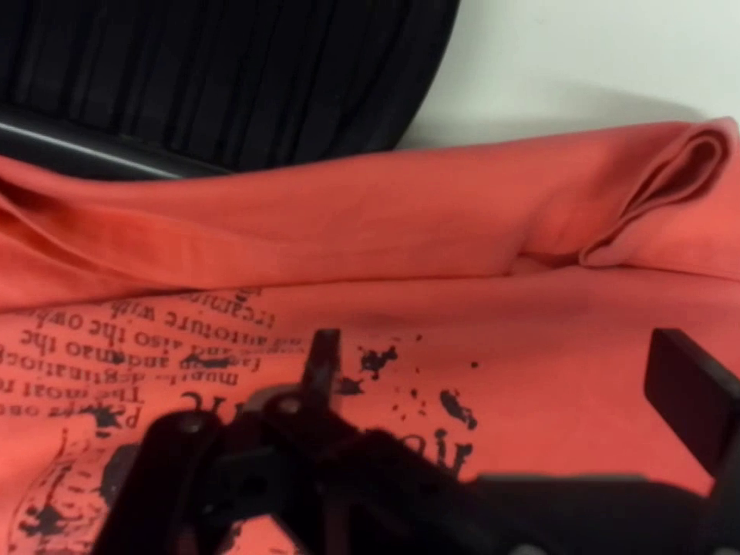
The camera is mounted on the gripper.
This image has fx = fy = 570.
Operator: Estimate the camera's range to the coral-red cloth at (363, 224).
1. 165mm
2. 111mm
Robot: 1
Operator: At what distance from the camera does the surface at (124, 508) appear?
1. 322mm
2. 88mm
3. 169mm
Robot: 2
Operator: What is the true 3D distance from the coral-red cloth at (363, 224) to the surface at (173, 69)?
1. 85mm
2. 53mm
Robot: 1
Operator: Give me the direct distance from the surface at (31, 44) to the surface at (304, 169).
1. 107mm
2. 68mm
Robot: 1
